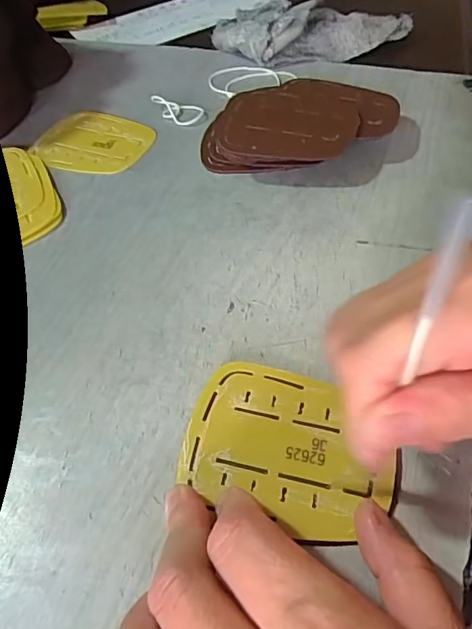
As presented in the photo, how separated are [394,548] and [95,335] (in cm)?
16.7

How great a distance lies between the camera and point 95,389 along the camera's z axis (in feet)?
0.774

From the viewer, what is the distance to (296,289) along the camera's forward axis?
0.268 m

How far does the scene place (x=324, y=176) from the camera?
0.325 metres

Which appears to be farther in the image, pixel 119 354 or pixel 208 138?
pixel 208 138

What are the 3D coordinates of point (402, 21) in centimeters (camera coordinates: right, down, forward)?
(14.6, -25.6, 44.1)

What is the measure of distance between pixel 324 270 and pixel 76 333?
0.444 ft

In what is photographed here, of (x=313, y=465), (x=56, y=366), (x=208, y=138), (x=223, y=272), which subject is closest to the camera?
(x=313, y=465)

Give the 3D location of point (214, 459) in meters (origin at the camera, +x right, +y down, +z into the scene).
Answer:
(-0.009, 0.060, 0.208)

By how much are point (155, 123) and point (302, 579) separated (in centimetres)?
33.8

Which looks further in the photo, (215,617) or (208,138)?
(208,138)

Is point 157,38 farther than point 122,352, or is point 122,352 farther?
point 157,38

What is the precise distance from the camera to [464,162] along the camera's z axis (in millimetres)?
322

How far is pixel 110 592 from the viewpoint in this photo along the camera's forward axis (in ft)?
0.598

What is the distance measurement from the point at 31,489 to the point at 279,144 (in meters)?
0.236

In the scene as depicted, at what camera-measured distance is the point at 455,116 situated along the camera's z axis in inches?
14.21

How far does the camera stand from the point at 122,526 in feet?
0.645

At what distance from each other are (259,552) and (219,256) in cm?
17.9

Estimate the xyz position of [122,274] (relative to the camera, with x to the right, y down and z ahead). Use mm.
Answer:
(-64, -22, 283)

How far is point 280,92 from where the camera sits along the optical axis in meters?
0.346

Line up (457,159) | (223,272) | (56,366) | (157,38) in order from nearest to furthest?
(56,366)
(223,272)
(457,159)
(157,38)

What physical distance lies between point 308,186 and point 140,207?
0.354 feet

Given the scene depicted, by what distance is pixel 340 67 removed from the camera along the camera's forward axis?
420 mm
